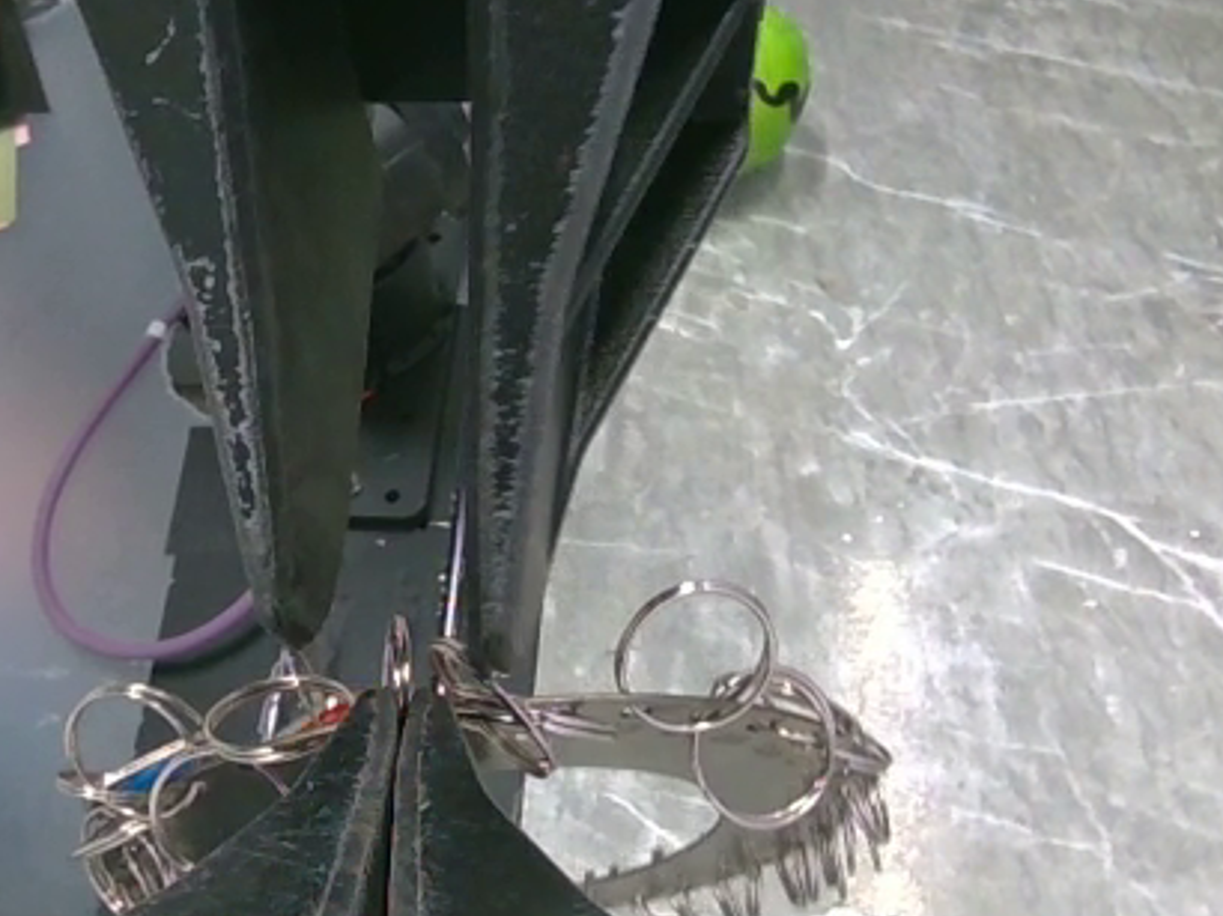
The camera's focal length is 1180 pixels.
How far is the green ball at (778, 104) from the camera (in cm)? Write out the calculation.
Real span ≈ 5.7 cm
Edges: (773, 159), (788, 20)
Span in pixels = √((788 - 773)² + (159 - 20)²) = 140 px
Distance from the camera = focal length × real span / span in pixels = 1180 × 5.7 / 140 = 48.0 cm
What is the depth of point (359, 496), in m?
0.498
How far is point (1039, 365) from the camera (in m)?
0.481
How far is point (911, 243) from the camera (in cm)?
51.9
